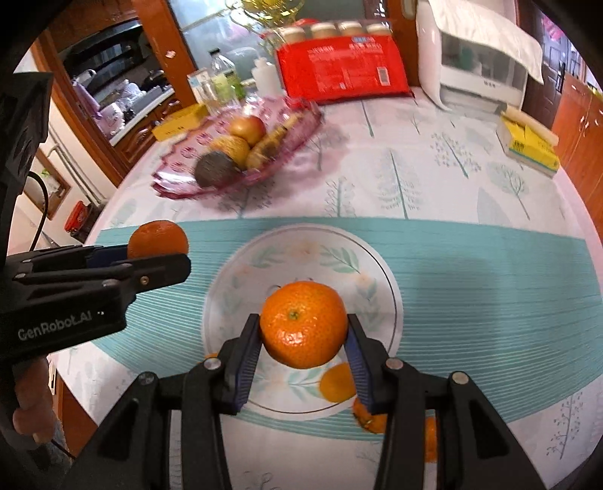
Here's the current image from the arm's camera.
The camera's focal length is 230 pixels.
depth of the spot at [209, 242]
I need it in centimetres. 28.4cm
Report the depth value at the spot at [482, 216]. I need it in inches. 8.8in
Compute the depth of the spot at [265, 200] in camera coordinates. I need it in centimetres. 30.2cm
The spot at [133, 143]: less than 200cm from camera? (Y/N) Y
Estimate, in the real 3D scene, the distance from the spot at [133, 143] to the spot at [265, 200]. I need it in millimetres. 1454mm
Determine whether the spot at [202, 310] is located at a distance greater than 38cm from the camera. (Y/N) N
